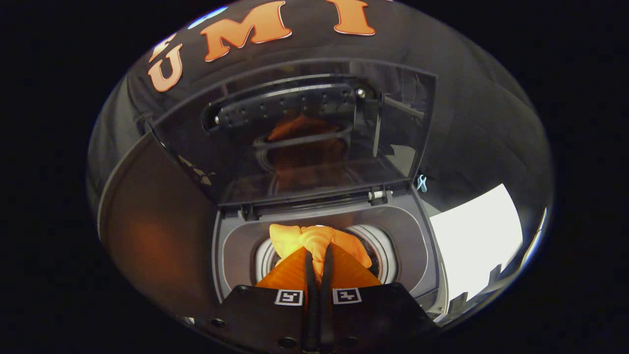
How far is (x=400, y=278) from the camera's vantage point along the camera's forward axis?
0.624 ft

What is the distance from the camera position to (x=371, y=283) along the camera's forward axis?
0.243 feet

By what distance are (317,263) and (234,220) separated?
21.6 cm

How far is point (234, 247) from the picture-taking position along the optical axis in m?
0.220

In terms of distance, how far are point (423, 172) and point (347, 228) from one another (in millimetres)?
953

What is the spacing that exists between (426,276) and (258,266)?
0.295m

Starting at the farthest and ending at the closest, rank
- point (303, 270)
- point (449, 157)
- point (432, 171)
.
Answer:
point (432, 171)
point (449, 157)
point (303, 270)

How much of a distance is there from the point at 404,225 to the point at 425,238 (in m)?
0.051

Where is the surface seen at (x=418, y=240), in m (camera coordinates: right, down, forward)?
(0.161, 0.112, 0.201)

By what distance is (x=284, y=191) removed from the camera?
9.69 inches

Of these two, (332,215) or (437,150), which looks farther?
(437,150)

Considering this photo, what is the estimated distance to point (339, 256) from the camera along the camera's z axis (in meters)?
0.114

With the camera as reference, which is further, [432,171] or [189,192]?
[432,171]

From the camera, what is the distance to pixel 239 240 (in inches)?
9.20

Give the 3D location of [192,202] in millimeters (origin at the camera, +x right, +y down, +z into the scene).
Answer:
(-245, 50, 229)

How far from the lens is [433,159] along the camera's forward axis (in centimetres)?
80.9

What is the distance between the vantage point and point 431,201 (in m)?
1.010
